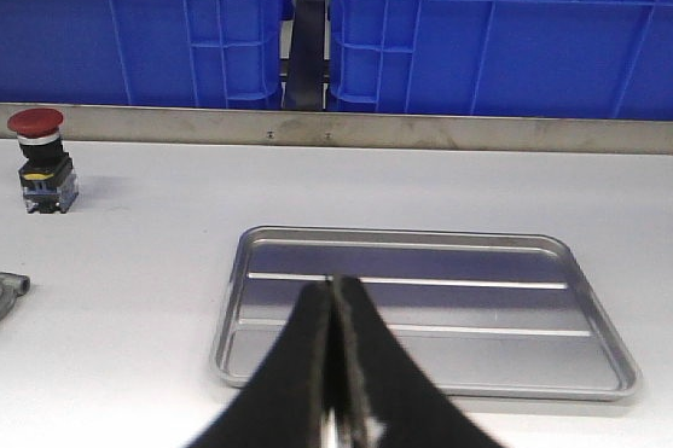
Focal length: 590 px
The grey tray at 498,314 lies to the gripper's right.
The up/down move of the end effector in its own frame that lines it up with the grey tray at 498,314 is 153 mm down.
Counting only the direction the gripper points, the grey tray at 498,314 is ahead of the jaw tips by 225 mm.
